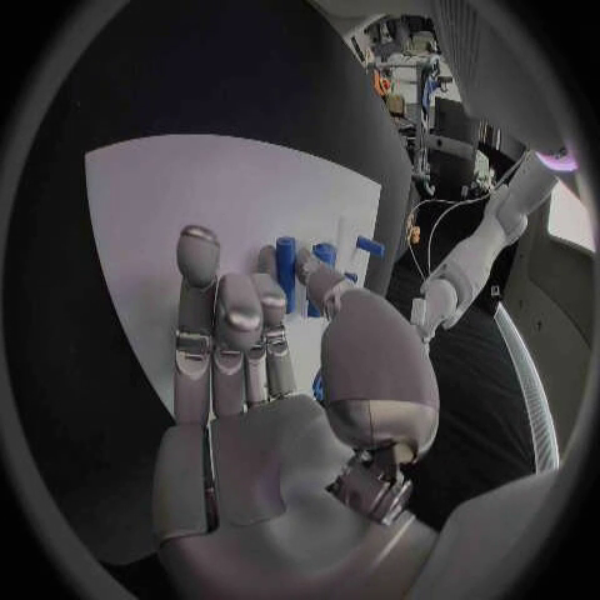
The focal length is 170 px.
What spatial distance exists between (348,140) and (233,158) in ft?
0.523

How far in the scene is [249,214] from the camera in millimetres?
115

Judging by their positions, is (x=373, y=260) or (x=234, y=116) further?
(x=373, y=260)

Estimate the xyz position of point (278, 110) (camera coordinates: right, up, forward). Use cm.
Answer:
(-1.3, 11.8, 9.9)

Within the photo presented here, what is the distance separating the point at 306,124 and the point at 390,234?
16.98 inches

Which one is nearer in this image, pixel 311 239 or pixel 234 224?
pixel 234 224

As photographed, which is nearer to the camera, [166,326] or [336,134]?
[166,326]

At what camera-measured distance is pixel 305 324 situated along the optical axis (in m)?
0.223

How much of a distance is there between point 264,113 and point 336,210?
0.127 meters

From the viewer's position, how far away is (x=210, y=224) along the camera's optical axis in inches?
3.81

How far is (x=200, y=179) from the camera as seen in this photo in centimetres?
8.2

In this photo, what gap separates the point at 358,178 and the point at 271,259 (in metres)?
0.178

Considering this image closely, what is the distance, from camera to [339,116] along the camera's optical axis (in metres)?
0.146

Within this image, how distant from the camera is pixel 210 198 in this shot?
9.1cm

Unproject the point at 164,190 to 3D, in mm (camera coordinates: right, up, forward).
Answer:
(-72, 48, 68)

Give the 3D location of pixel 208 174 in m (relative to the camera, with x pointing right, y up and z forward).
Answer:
(-0.053, 0.061, 0.084)

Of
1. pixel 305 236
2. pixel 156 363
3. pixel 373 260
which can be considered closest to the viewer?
pixel 156 363

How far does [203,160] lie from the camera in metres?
0.078

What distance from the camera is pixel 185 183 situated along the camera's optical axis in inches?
3.00

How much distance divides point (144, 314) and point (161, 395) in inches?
2.34

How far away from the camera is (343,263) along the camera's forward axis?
240 mm

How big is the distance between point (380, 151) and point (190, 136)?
32.1cm

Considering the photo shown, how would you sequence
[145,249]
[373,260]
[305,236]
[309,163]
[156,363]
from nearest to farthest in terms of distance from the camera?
[145,249], [156,363], [309,163], [305,236], [373,260]
